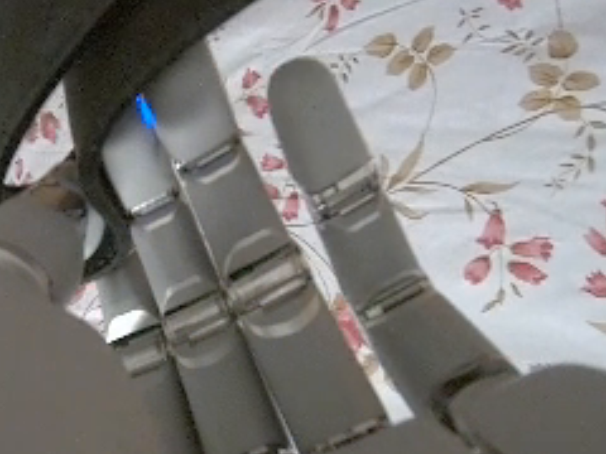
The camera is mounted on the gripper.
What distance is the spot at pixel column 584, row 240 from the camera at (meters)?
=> I'd say 0.486 m.
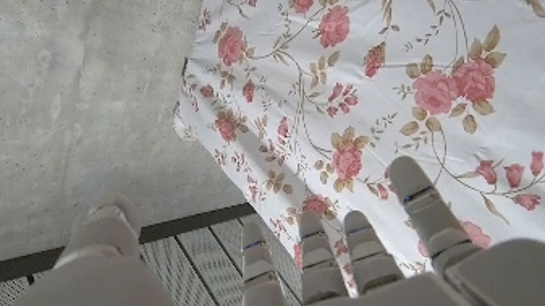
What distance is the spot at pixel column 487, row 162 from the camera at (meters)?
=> I'd say 0.483 m.
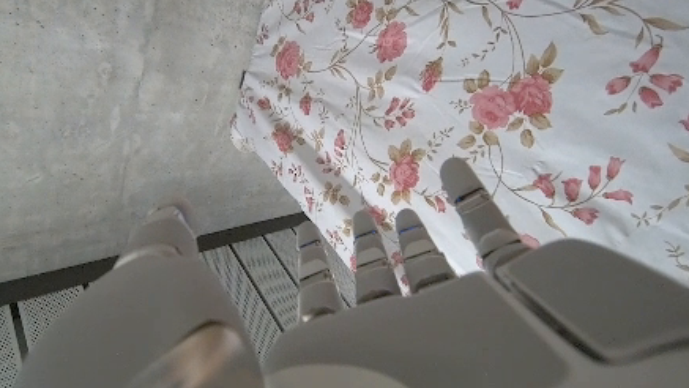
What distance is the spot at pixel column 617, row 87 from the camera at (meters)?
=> I'd say 0.446 m.
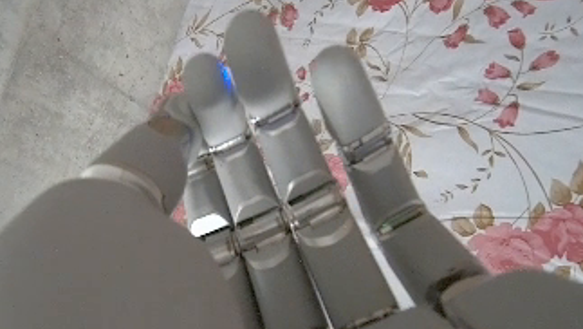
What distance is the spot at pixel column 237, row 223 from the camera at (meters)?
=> I'd say 0.122 m.
